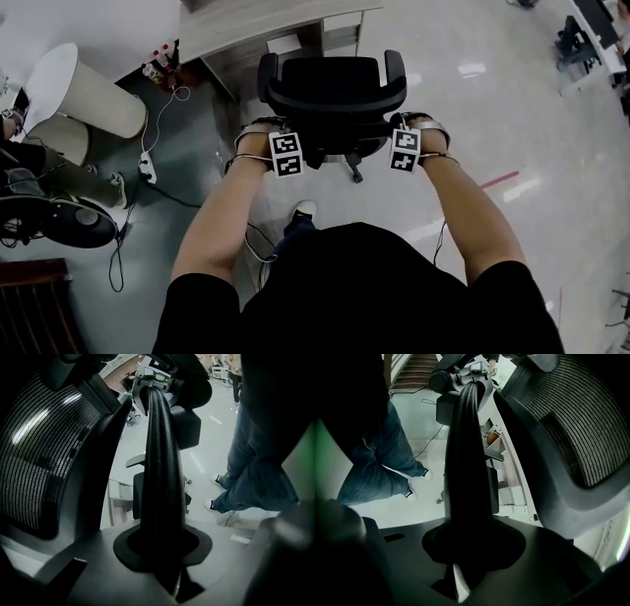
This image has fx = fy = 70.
The 3D distance between pixel (207, 488) and pixel (123, 514) comes to 1266mm.
The distance between the lens and pixel (207, 488) is 893mm.
From the lens, pixel (123, 514) is about 997mm away.
